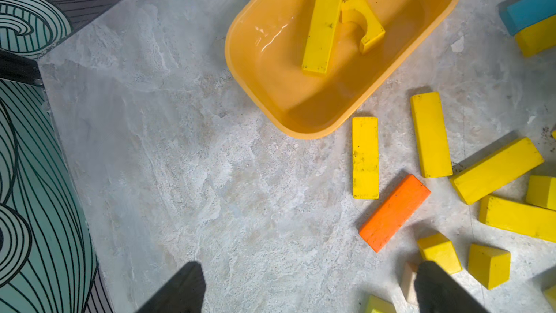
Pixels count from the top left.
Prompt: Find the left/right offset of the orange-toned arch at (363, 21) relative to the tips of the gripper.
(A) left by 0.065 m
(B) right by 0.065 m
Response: (B)

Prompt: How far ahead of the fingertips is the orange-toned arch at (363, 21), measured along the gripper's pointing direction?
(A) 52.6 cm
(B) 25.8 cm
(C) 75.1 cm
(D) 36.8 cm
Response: (B)

